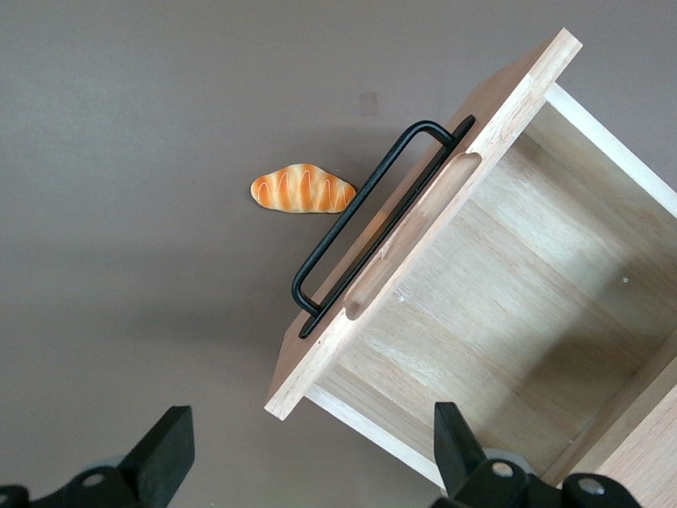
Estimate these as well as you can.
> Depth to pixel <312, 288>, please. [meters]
0.575 m
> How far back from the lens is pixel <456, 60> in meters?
0.529 m
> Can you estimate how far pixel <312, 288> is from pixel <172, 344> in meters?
0.216 m
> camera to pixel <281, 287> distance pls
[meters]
0.574 m
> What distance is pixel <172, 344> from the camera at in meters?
0.583 m
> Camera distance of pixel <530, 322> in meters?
0.376 m
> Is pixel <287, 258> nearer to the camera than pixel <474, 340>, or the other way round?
Pixel <474, 340>
